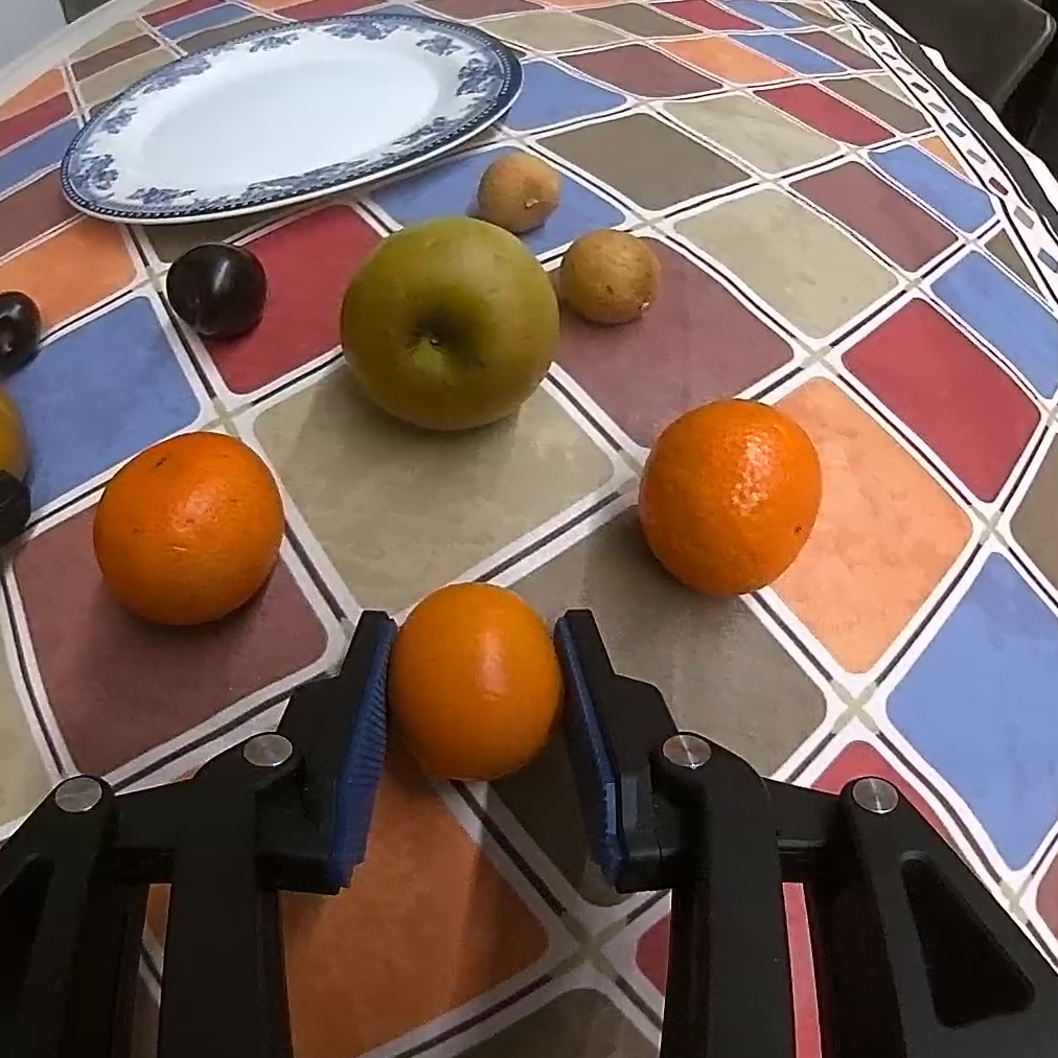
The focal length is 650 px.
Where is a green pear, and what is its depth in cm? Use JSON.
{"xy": [451, 314], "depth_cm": 12.8}
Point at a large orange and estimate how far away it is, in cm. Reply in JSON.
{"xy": [474, 663], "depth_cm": 9.7}
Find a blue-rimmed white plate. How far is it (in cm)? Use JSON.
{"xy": [317, 107], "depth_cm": 26.1}
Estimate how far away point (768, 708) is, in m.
0.119
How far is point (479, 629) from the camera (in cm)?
10.0
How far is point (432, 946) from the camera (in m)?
0.093
